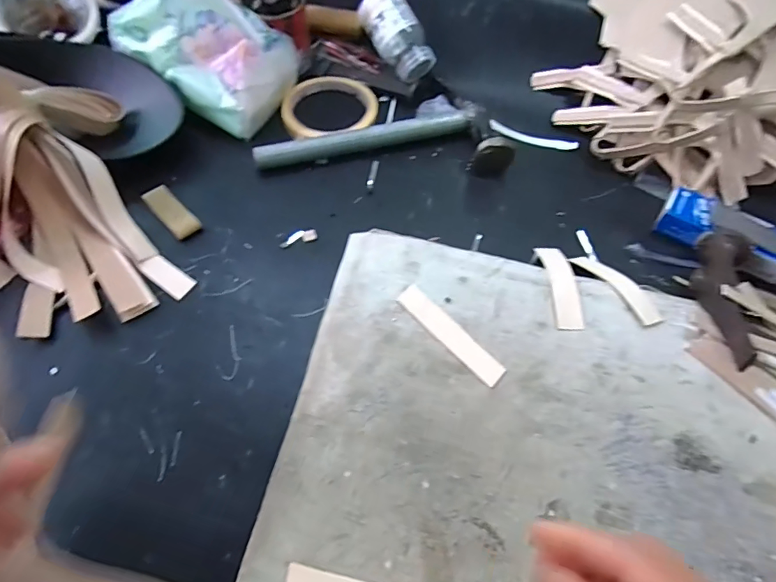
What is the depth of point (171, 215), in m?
0.407
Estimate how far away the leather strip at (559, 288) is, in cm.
36.8
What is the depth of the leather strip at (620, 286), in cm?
36.8
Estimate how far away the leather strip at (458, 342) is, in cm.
33.5
